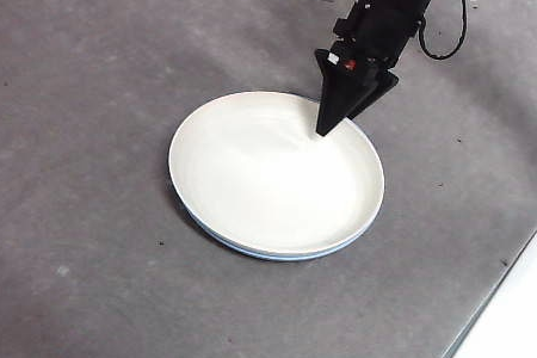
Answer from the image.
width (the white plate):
20 cm
